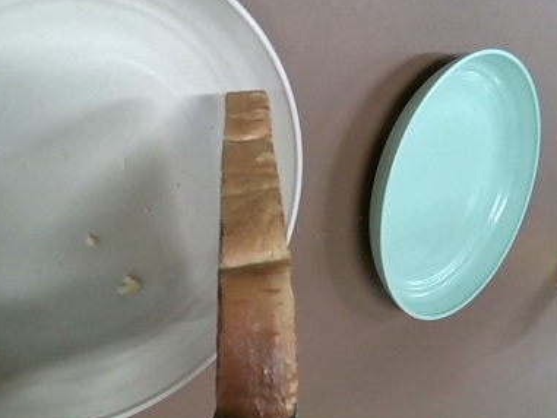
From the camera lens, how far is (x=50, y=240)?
0.238 meters

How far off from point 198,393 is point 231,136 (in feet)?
0.639

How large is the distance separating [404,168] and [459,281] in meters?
0.132

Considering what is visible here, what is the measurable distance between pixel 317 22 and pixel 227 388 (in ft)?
0.762

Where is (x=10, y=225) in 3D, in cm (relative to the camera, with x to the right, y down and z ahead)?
(-10.6, 0.7, 22.5)

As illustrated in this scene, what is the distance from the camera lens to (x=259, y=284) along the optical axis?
0.132 m

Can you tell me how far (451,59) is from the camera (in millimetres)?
398

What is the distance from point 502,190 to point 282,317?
39.2 centimetres

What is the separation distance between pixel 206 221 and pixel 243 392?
166mm

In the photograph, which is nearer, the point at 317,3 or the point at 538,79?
the point at 317,3

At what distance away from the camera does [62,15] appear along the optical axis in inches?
8.63

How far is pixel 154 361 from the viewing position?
0.920 ft

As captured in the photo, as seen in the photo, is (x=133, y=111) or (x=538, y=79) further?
(x=538, y=79)

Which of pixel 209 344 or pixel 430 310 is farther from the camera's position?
pixel 430 310

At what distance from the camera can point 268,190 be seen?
0.511ft

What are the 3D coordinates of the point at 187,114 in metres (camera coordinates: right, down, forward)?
(-0.042, -0.044, 0.263)

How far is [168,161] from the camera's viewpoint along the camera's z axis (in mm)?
264

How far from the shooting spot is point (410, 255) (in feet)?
1.380

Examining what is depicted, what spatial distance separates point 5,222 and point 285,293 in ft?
0.468

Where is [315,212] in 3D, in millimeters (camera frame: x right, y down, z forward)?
(23, 2, 348)

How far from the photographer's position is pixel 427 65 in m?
0.382

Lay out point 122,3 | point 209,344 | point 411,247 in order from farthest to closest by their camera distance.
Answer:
point 411,247 > point 209,344 > point 122,3

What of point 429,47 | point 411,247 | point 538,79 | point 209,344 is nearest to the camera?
point 209,344
